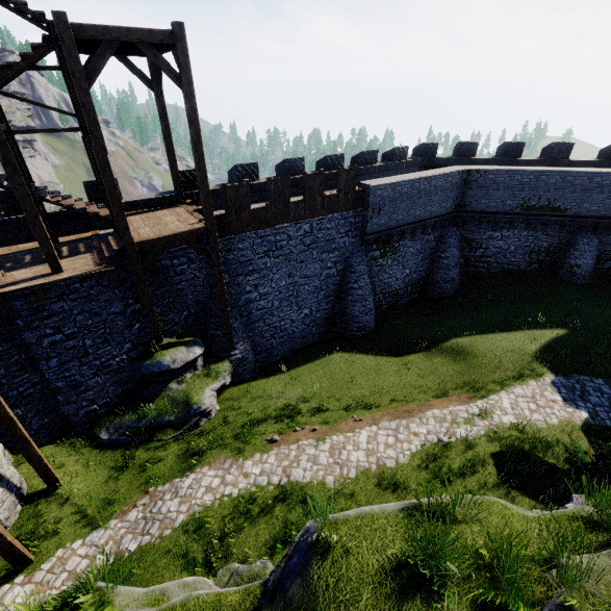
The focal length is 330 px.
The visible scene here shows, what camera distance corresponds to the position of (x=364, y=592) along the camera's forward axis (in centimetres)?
462

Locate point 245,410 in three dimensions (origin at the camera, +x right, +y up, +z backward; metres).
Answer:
(-2.64, -4.59, -14.32)

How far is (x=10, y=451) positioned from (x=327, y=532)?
12.2 m

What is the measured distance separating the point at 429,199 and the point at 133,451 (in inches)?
789

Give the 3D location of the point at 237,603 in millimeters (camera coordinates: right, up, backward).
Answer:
(-1112, -4890, -5291)

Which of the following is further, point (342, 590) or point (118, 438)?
point (118, 438)

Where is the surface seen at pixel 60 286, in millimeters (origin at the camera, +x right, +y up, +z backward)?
(-8238, 621, -11119)

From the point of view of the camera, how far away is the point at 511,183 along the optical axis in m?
21.2

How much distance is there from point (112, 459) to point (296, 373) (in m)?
8.94

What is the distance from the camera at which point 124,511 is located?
10.3 meters

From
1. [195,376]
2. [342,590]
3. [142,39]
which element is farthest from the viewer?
[195,376]

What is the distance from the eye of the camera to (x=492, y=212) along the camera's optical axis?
73.1 ft

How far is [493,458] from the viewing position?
11253 millimetres

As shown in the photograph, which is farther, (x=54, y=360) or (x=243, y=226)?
(x=243, y=226)

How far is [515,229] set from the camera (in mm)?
22959

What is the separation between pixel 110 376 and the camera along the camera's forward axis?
12.7 meters

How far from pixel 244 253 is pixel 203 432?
8027 mm

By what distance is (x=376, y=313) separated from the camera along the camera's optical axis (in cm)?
2325

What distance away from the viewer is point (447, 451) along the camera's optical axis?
11.5 metres

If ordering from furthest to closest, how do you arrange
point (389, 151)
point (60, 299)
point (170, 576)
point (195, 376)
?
point (389, 151) → point (195, 376) → point (60, 299) → point (170, 576)

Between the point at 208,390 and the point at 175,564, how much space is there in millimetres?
6602

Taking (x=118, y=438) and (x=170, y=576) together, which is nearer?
(x=170, y=576)

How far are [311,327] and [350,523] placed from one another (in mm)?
14964
